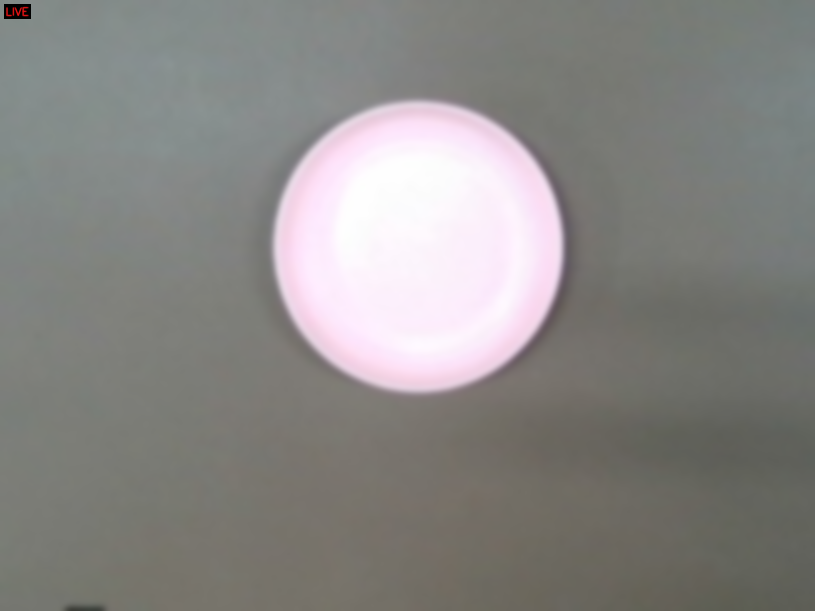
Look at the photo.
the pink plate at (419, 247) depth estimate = 586 millimeters
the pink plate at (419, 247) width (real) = 199 millimeters
